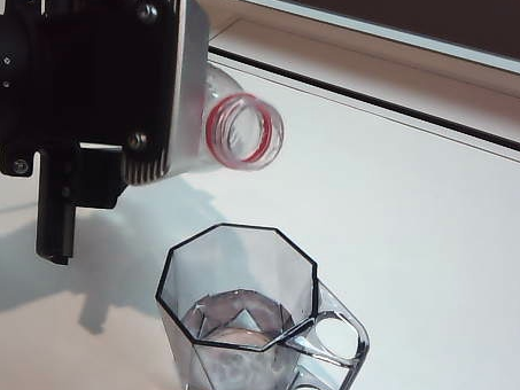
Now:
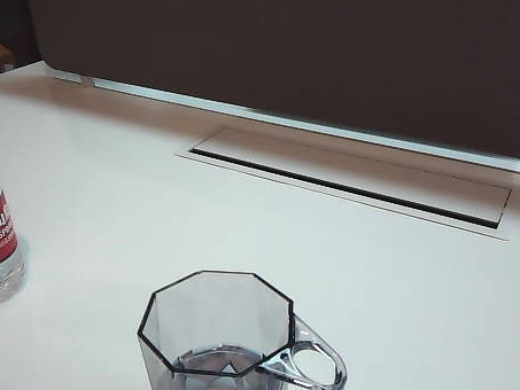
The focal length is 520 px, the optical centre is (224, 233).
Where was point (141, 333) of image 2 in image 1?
[159, 296]
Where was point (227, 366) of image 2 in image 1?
[243, 313]
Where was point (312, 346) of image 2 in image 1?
[335, 316]
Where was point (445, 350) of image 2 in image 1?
[462, 290]
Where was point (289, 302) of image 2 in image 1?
[313, 264]
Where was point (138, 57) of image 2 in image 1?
out of view
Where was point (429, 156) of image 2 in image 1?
[461, 61]
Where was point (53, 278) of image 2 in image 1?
hidden
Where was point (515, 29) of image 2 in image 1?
out of view
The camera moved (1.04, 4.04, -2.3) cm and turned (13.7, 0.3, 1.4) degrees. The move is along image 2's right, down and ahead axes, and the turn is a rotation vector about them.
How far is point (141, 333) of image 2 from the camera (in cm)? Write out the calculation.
Match in image 1: (159, 296)
Lens distortion: small
Without the rotation = (159, 296) rotated by (-13.7, -0.3, -1.4) degrees = (155, 430)
Parallax in y = 430 - 333 = 97 px
Pixels from centre = 430 - 233 = 197 px
Depth = (focal length × move down - pixels from centre × move ahead) / parallax = (520 × 4.04 - 197 × (-2.3)) / 97 = (2100.8 - (-453.1)) / 97 = 2553.9 / 97 = 26.3 cm
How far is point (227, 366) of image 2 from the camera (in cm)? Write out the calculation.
Match in image 1: (243, 313)
Lens distortion: small
Without the rotation = (243, 313) rotated by (-13.7, -0.3, -1.4) degrees = (245, 447)
Parallax in y = 447 - 366 = 81 px
Pixels from centre = 447 - 233 = 214 px
Depth = (focal length × move down - pixels from centre × move ahead) / parallax = (520 × 4.04 - 214 × (-2.3)) / 81 = (2100.8 - (-492.2)) / 81 = 2593 / 81 = 32.0 cm
